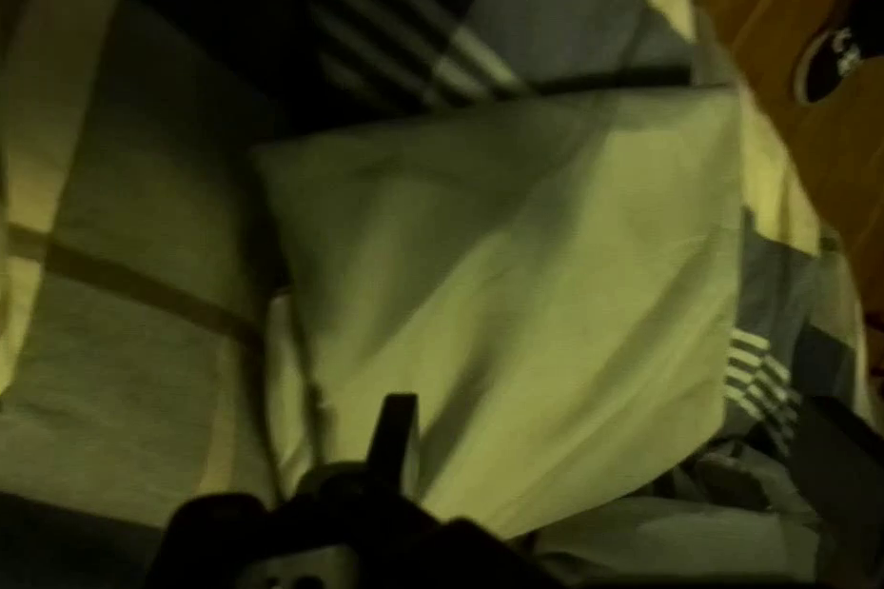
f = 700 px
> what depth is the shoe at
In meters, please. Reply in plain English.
Somewhere near 1.43 m.
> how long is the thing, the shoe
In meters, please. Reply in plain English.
I'd put the shoe at 0.16 m.
